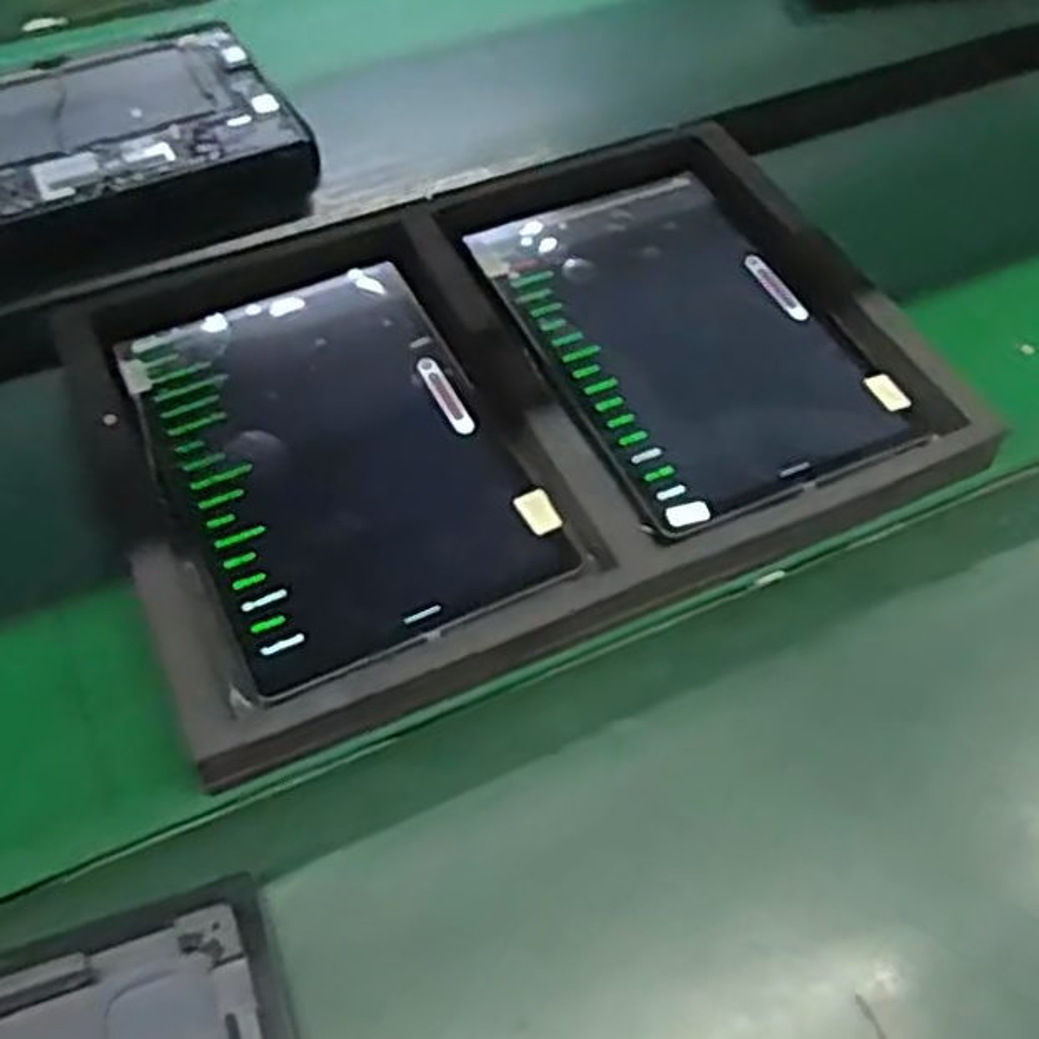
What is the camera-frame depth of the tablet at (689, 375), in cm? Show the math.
Edge pixels: (465, 238), (913, 433)
True size across the line of sight ≈ 27.8 cm
Size in the image = √((913 − 465)² + (433 − 238)²) = 489 px
Focal length ≈ 1100 px
Distance = focal length × true size ÷ size in the image = 1100 × 27.8 ÷ 489 = 62.5 cm
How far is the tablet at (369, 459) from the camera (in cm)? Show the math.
Edge pixels: (267, 296), (414, 641)
True size across the line of sight ≈ 19.4 cm
Size in the image = √((414 − 267)² + (641 − 296)²) = 375 px
Distance = focal length × true size ÷ size in the image = 1100 × 19.4 ÷ 375 = 56.9 cm
